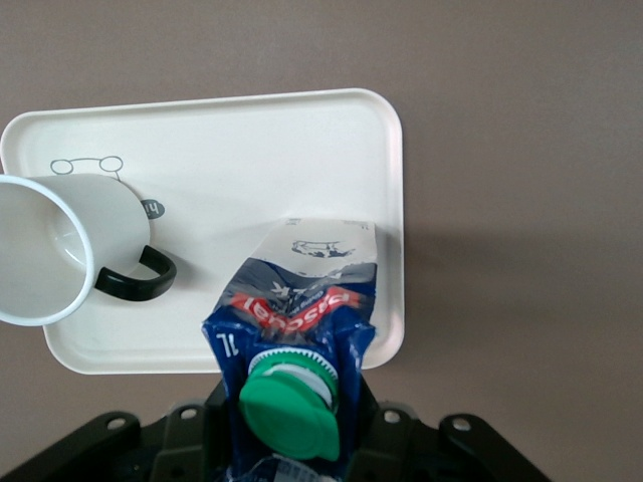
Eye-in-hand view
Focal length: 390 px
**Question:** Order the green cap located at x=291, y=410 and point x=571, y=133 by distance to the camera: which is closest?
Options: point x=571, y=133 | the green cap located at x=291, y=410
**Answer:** the green cap located at x=291, y=410

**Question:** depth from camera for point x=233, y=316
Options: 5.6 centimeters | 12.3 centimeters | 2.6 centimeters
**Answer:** 12.3 centimeters

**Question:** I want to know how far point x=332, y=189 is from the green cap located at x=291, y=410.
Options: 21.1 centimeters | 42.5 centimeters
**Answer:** 21.1 centimeters

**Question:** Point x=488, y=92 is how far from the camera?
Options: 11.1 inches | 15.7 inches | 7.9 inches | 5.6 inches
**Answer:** 11.1 inches

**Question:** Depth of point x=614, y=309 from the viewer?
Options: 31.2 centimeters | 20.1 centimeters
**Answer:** 31.2 centimeters

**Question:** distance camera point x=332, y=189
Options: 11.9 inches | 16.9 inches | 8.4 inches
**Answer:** 11.9 inches

